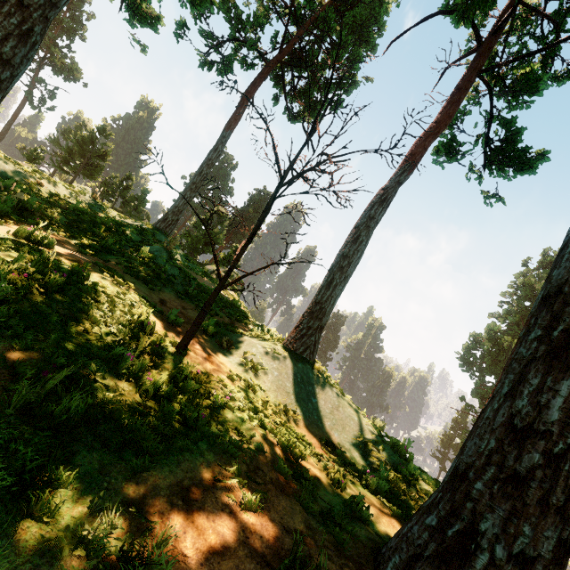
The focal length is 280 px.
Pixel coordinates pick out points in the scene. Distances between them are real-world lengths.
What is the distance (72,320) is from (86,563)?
3.42 meters

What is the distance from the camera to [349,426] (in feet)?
24.7

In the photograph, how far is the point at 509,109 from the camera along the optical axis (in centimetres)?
1255

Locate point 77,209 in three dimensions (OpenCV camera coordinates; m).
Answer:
(-8.24, -2.98, 11.30)

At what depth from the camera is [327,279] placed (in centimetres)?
930

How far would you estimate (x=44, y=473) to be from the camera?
2498 millimetres

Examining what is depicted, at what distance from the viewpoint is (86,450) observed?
9.57ft

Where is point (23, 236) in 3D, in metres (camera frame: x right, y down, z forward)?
(-5.43, -1.01, 5.92)

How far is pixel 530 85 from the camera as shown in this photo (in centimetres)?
1105

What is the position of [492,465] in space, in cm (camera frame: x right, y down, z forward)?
(225, 196, 310)

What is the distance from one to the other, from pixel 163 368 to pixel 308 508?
3195 mm

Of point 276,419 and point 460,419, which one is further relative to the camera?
point 460,419

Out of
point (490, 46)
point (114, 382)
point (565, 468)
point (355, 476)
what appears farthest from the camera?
point (490, 46)

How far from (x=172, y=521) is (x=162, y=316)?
5.13m

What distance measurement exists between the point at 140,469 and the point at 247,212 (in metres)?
53.0

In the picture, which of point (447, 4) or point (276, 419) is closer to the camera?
point (276, 419)

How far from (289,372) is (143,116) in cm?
8818

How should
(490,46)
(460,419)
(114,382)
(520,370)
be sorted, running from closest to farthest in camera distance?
(520,370) → (114,382) → (490,46) → (460,419)

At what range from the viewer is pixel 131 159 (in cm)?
7362

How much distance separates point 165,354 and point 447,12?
16.1 m

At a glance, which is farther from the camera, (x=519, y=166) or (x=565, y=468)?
(x=519, y=166)

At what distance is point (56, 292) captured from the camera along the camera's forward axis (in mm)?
4629

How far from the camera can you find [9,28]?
19.3 feet
